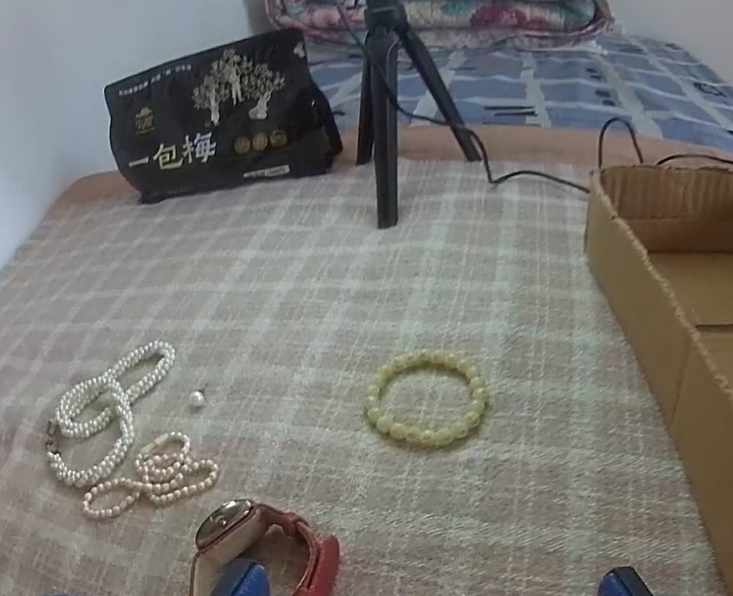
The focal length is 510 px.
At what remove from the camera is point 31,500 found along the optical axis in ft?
0.78

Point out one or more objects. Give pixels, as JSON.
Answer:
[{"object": "red-strapped watch", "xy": [266, 556]}, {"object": "smaller cream pearl strand", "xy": [157, 472]}]

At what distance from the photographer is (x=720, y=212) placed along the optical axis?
286 mm

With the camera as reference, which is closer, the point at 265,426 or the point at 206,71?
the point at 265,426

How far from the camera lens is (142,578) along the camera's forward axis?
0.623 feet

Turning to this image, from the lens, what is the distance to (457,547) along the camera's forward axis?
0.585 feet

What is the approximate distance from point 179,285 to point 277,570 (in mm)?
249

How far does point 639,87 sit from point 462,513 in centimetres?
80.1

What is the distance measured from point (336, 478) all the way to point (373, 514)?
2.6cm

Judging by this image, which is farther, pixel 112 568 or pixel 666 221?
pixel 666 221

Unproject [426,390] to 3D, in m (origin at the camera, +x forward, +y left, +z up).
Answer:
(0.247, -0.030, -0.045)

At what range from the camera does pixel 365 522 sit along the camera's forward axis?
0.638 feet

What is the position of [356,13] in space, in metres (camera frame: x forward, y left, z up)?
(1.006, 0.041, 0.633)

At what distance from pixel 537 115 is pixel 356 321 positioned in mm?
451

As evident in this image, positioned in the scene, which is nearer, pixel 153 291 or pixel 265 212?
pixel 153 291

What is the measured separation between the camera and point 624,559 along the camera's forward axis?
0.519ft

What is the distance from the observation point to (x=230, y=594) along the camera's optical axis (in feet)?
0.28

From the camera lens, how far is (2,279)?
0.50 meters
